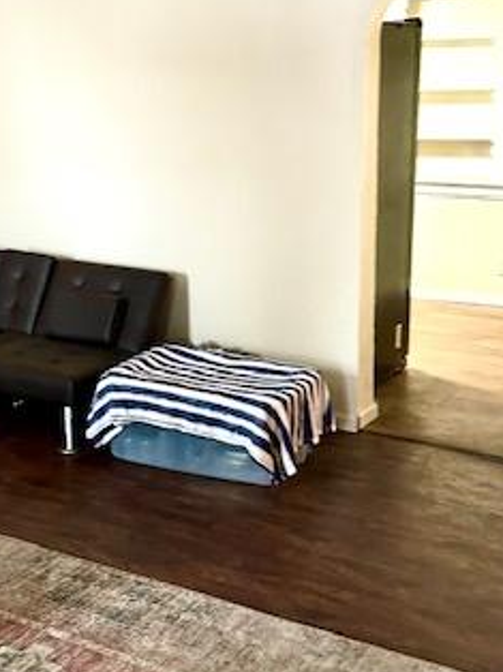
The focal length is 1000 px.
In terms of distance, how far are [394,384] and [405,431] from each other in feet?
2.29

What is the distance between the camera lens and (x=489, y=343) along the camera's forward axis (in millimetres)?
6026

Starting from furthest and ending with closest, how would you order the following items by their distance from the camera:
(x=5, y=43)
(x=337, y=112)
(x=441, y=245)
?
1. (x=441, y=245)
2. (x=5, y=43)
3. (x=337, y=112)

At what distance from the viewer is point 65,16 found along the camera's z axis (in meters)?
4.80

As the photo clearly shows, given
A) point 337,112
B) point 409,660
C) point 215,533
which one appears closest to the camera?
point 409,660

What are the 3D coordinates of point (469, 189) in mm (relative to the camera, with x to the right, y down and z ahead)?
(1460, -990, 6771)

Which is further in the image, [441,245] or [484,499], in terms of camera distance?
[441,245]

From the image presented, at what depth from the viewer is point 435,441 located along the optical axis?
14.7ft

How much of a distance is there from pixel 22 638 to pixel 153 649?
383 millimetres

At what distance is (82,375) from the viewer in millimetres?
4209

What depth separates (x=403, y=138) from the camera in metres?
5.08

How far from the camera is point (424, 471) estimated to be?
4.15 metres

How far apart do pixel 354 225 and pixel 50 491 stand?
170 centimetres

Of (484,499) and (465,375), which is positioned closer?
(484,499)

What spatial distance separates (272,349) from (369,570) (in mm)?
1538

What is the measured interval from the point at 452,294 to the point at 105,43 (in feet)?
10.9

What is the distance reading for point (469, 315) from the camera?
6.67m

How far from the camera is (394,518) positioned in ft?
12.2

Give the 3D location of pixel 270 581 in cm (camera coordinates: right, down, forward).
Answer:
(6, 78, 326)

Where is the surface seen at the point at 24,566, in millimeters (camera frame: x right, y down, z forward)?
(-754, 761, 3306)

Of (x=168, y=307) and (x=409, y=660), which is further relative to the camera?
(x=168, y=307)

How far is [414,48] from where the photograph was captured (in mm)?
5038

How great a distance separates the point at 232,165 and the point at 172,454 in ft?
4.45
